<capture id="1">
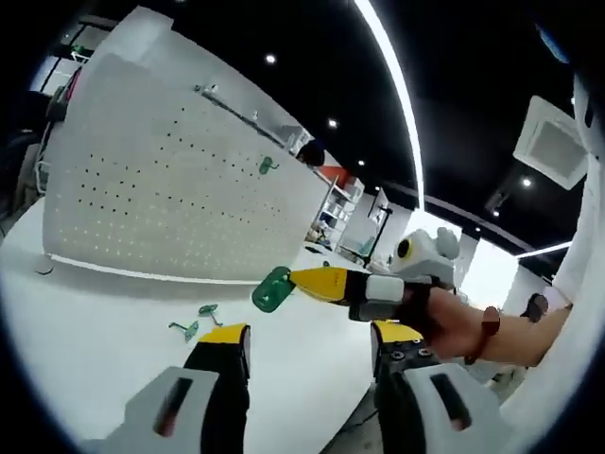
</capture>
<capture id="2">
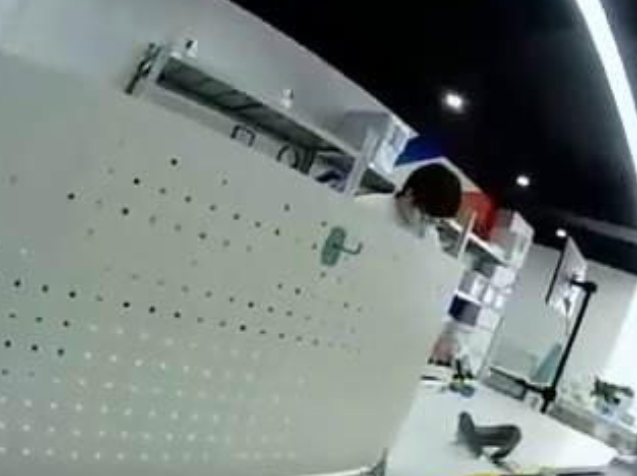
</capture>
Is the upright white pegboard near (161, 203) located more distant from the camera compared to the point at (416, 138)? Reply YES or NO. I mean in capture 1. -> NO
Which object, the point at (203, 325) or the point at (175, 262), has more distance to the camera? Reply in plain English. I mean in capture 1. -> Of the point at (203, 325) and the point at (175, 262), the more distant from the viewpoint is the point at (175, 262).
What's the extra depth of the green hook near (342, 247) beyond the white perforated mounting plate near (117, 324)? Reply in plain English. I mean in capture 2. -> Taking the white perforated mounting plate near (117, 324) as the reference, the green hook near (342, 247) is farther away by 144 millimetres.
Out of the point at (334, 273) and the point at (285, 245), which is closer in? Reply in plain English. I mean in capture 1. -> Comparing how far the point at (334, 273) and the point at (285, 245) are from the camera, the nearer is the point at (334, 273).
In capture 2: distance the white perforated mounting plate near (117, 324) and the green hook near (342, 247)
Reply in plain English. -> Measured in 3D, the distance from the white perforated mounting plate near (117, 324) to the green hook near (342, 247) is 261 millimetres.
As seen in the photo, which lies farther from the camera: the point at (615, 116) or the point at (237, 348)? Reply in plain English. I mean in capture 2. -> Of the point at (615, 116) and the point at (237, 348), the one with the larger depth is the point at (615, 116).
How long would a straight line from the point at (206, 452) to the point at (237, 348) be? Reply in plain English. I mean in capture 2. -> Going straight from the point at (206, 452) to the point at (237, 348) covers 128 millimetres.
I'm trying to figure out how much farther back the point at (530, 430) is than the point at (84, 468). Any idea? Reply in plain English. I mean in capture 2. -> Compared with the point at (84, 468), the point at (530, 430) is farther from the lens by 942 millimetres.
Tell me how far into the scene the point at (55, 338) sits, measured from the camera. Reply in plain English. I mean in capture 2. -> Relative to the camera, the point at (55, 338) sits at a depth of 316 millimetres.
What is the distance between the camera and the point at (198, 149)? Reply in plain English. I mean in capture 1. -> The point at (198, 149) has a depth from the camera of 308 millimetres.
